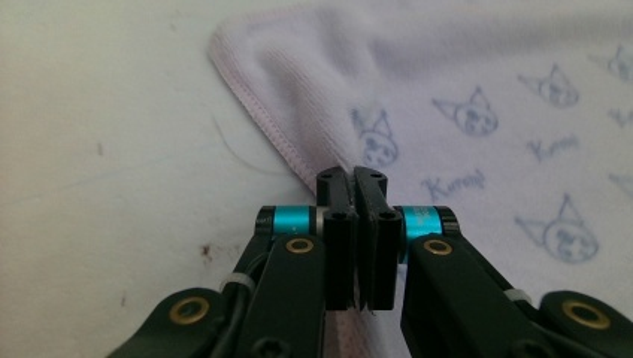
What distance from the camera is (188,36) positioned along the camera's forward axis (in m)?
0.154

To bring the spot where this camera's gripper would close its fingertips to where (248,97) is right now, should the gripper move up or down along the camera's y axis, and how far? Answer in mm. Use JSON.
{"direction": "up", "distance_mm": 42}

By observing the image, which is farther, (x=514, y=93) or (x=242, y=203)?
(x=514, y=93)

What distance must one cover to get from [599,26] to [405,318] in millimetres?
236

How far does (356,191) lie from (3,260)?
110 millimetres

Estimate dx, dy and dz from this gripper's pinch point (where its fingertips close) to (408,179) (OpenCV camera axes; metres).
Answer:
(0.027, -0.007, 0.017)

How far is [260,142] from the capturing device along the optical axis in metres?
0.130

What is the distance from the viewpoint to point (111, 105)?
0.130m

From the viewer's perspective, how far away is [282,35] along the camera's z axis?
0.507 ft

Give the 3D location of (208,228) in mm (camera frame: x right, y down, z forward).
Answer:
(-37, 17, 111)

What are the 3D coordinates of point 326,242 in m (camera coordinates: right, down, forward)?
(0.002, 0.015, 0.079)

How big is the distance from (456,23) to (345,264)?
0.529 feet

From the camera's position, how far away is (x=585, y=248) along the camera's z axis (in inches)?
4.94

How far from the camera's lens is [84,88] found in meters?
0.132

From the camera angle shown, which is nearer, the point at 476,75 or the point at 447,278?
the point at 447,278

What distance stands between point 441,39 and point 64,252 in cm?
19.1

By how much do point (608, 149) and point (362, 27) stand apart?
131 millimetres

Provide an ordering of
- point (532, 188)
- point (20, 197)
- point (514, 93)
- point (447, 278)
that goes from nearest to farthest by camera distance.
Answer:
point (447, 278)
point (20, 197)
point (532, 188)
point (514, 93)

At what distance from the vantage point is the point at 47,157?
0.116m

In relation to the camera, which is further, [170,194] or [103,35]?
[103,35]

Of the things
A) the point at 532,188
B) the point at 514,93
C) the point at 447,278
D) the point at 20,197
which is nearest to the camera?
the point at 447,278

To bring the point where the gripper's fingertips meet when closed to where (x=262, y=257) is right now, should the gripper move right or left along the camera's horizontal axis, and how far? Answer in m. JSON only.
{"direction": "left", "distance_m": 0.022}

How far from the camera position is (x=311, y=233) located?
8.3 cm

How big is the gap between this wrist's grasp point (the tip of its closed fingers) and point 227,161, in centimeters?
4.7

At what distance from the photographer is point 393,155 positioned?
135mm

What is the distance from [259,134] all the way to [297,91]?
0.077 feet

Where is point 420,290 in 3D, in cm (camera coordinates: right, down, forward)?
(2.2, 2.3, 6.8)
